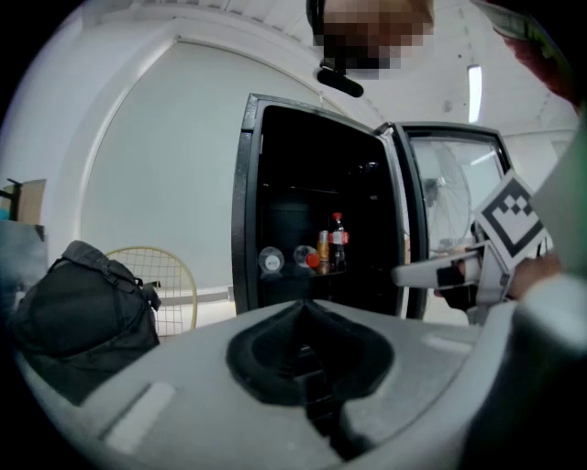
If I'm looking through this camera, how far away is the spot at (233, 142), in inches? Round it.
30 inches
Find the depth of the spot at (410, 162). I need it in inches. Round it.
10 inches
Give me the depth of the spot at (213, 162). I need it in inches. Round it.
27 inches
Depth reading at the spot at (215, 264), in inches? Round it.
26 inches
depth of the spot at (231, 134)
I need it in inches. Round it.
29 inches
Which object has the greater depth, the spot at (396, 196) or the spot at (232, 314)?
the spot at (232, 314)
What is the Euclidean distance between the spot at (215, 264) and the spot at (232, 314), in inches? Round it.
11 inches
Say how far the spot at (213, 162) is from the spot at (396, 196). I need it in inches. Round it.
35 inches
